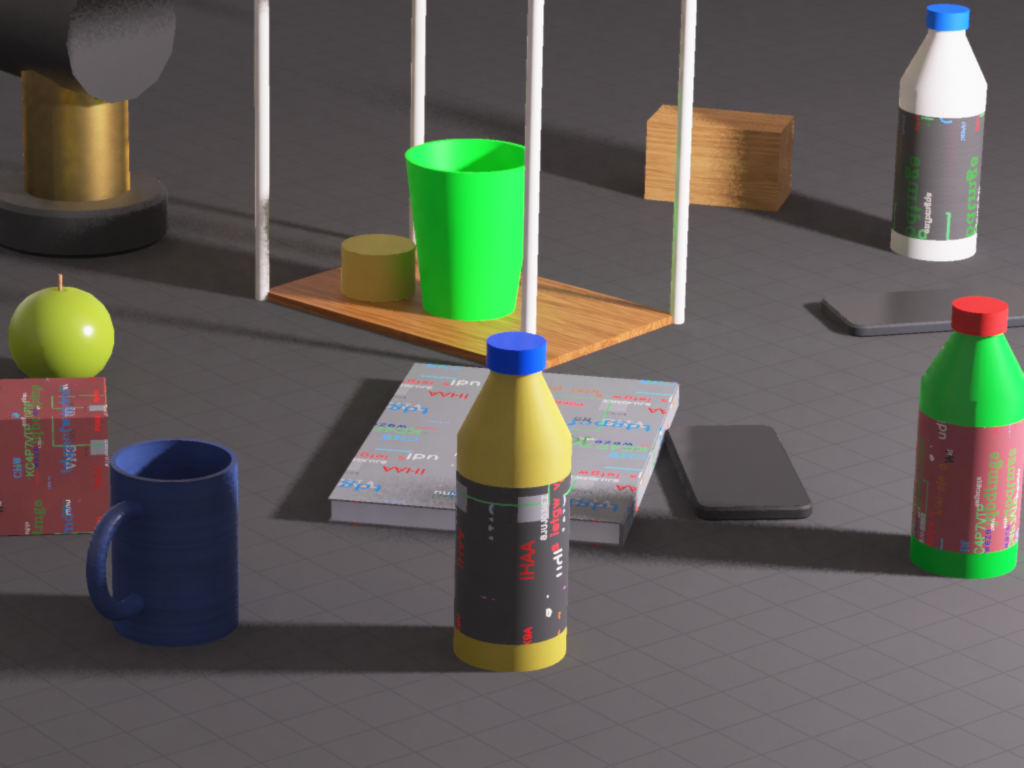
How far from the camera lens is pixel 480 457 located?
1689 mm

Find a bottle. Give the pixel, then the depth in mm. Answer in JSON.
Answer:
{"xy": [939, 143], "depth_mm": 2395}

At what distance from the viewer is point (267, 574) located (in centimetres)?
183.8

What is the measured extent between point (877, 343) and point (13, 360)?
0.566 m

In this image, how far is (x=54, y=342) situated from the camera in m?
2.090

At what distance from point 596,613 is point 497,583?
106mm

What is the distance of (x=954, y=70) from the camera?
2.386 metres

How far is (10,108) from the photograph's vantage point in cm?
278.0

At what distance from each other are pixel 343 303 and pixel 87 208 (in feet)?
0.723

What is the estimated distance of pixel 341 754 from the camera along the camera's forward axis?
5.331 feet

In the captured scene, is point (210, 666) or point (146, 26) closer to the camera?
point (210, 666)

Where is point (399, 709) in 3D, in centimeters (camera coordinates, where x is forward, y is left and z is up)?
(167.5, 5.6, -16.1)

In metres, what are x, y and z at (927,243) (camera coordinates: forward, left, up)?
(2.420, -0.297, 0.100)

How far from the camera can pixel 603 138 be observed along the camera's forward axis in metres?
2.728

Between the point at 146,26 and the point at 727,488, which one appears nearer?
the point at 727,488

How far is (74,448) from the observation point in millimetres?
1871

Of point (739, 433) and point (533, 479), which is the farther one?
point (739, 433)

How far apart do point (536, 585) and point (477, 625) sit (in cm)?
3.8
